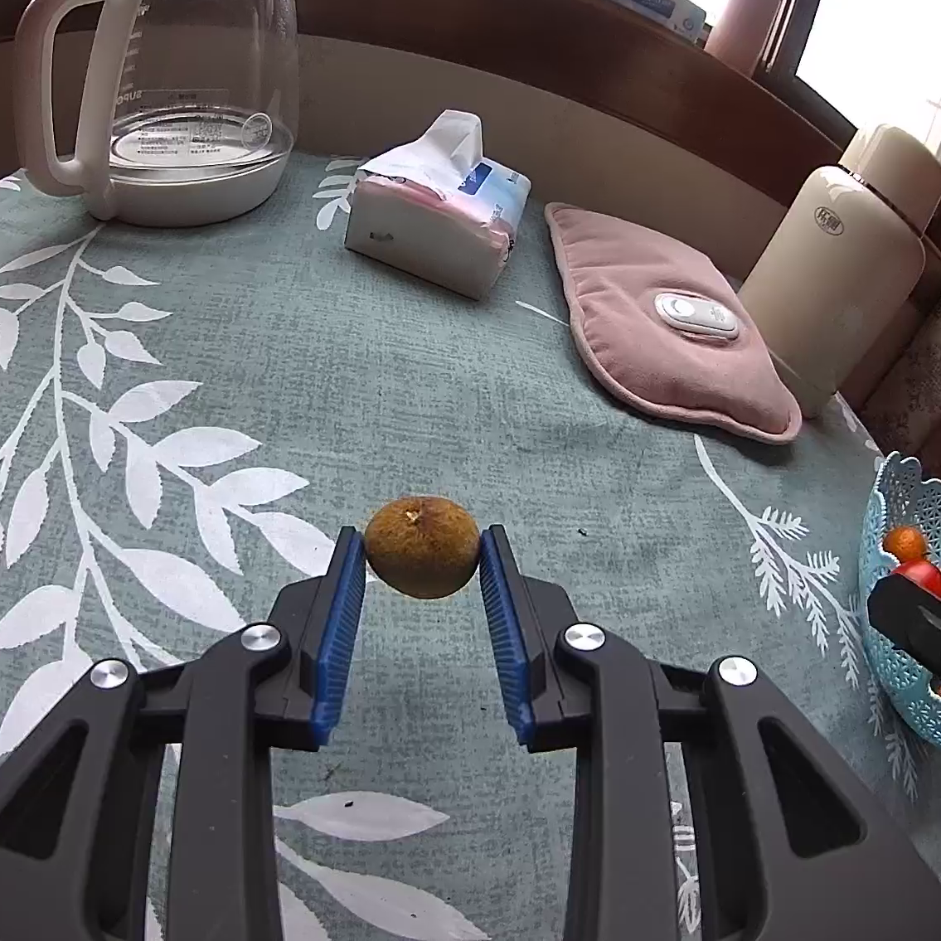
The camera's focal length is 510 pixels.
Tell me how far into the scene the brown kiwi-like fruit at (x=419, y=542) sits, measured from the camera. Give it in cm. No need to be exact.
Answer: Maybe 11 cm.
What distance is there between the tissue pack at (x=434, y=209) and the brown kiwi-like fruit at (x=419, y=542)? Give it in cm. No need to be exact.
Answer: That's roughly 21 cm.
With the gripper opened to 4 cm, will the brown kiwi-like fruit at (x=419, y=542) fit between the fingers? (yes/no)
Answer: yes
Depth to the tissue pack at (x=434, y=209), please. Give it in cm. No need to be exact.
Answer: Roughly 26 cm.
